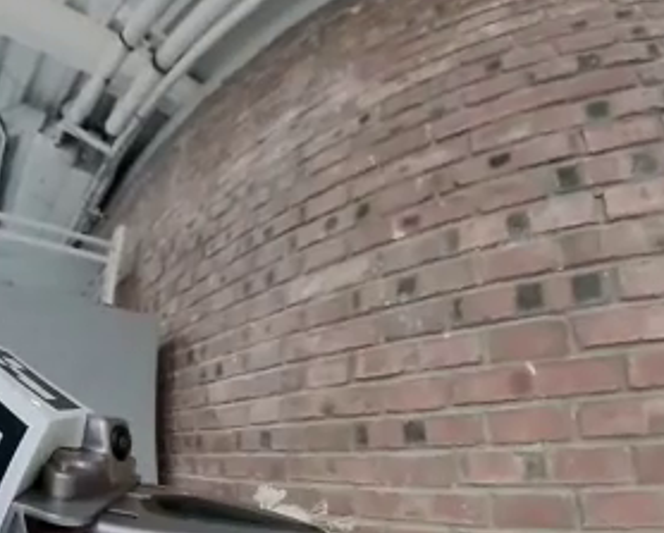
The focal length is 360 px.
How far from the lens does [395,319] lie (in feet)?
1.896

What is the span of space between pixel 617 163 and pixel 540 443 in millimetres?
414

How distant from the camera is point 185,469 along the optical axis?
90.8cm

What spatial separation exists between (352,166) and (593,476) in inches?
27.99

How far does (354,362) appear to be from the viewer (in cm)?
60.5

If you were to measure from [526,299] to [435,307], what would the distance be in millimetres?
141

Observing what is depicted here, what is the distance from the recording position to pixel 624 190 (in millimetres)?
403

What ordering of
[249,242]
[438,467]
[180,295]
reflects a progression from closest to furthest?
[438,467], [249,242], [180,295]

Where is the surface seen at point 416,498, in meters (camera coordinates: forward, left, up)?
(0.442, -0.108, -0.333)

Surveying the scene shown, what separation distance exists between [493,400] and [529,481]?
121 millimetres

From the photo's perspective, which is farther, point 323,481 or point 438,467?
point 323,481

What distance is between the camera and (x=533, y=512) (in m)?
0.324

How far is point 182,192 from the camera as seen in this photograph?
141.8cm

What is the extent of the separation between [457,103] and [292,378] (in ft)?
1.970

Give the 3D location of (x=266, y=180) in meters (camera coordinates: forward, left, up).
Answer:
(1.003, 0.169, 0.220)

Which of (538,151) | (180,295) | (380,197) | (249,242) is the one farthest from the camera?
(180,295)

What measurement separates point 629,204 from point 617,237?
0.054 meters

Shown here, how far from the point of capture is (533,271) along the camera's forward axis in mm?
449

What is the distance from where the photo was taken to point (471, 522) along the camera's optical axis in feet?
1.226

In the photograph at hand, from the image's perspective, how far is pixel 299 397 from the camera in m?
0.669

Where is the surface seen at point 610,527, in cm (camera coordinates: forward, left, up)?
(25.4, -31.2, -28.9)

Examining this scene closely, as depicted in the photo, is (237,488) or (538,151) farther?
(237,488)

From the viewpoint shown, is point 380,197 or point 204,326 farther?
point 204,326
